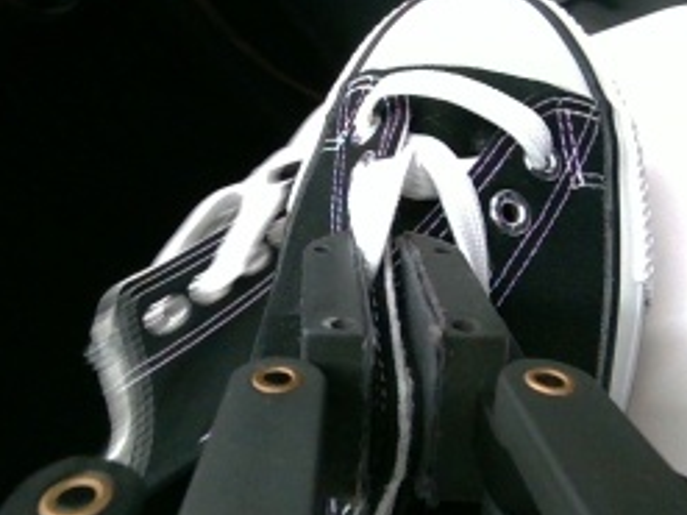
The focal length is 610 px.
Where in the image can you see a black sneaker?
(507,224)

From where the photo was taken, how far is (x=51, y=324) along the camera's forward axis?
42.71 inches

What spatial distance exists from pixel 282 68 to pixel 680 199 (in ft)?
3.995

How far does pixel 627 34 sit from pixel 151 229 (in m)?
1.136

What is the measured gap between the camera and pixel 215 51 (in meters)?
1.263

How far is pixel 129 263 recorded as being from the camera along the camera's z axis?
3.961 ft

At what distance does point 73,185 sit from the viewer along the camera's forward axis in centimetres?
114.2

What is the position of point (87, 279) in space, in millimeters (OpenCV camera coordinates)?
(-493, 43, 1142)

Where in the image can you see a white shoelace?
[382, 201]

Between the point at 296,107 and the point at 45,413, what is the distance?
2.647 feet

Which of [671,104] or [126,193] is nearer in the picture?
[671,104]

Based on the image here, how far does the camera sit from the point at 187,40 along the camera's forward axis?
1.245m

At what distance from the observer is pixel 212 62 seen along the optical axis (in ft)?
4.172

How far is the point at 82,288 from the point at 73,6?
56.3 cm

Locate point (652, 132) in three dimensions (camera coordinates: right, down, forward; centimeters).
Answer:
(10.2, -4.2, 20.3)

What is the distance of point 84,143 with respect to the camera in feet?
3.820

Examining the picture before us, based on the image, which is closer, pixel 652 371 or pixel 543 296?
pixel 543 296

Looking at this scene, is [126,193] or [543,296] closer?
[543,296]

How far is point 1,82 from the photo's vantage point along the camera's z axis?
3.445 feet
